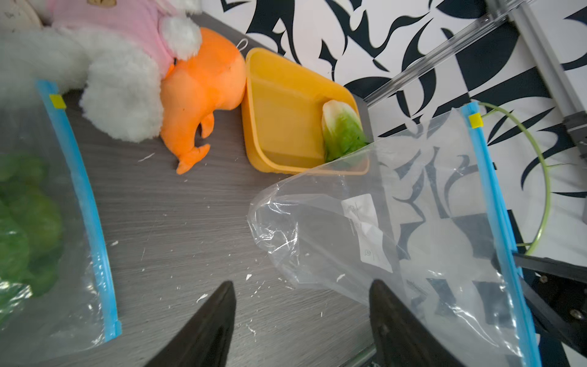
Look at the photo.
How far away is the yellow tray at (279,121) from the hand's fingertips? 43.6 cm
